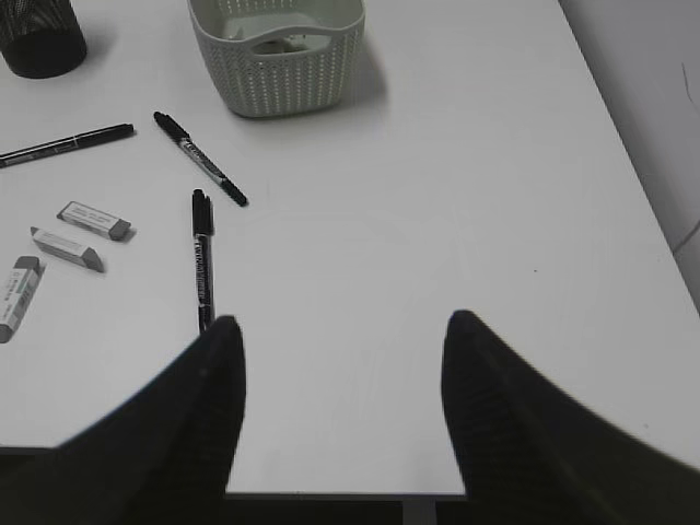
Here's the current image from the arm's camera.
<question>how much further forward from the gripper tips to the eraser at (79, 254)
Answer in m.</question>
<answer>0.262 m</answer>
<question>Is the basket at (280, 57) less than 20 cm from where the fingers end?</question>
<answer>nope</answer>
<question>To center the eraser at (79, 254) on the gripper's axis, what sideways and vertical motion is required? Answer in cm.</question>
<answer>left: 19.1 cm; down: 9.9 cm</answer>
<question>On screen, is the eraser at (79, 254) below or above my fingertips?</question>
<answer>above</answer>
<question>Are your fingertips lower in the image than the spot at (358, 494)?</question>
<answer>nope</answer>
